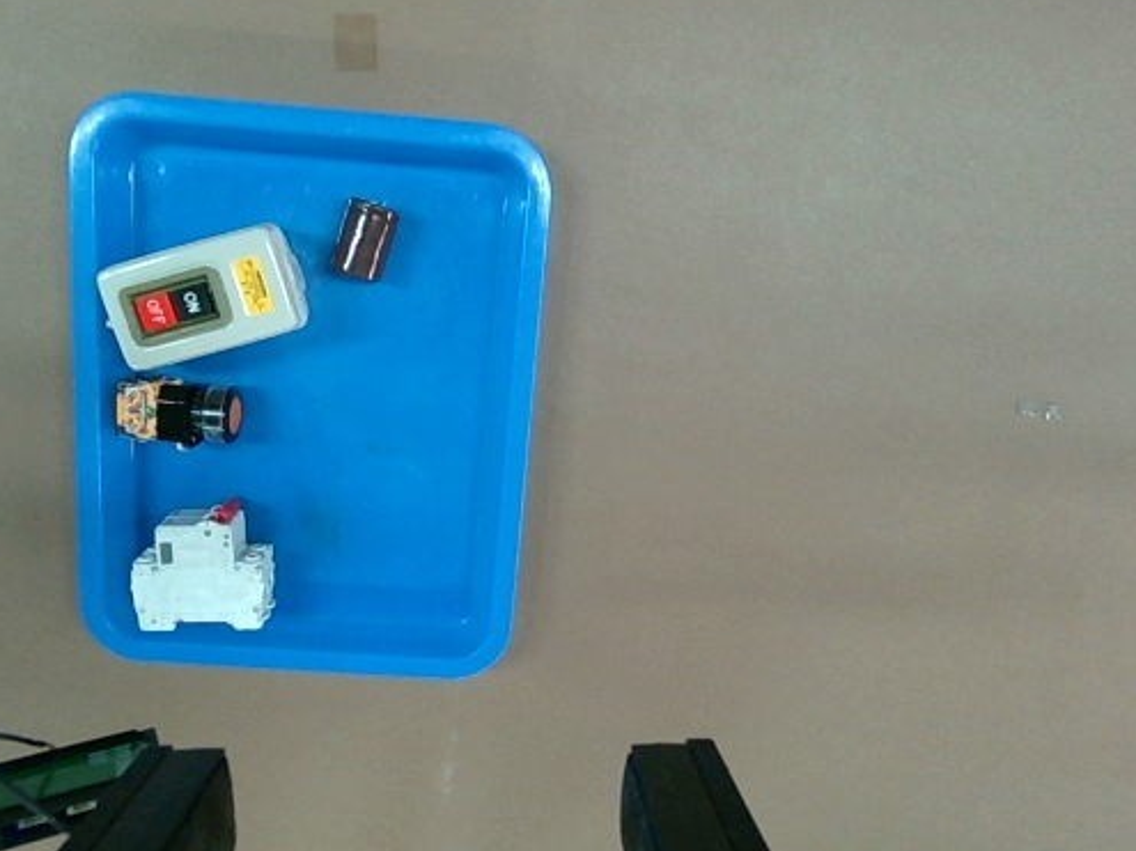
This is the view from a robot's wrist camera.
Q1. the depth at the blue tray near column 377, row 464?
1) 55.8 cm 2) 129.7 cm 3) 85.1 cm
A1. 1

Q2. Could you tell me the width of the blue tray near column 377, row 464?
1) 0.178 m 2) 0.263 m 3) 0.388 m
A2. 2

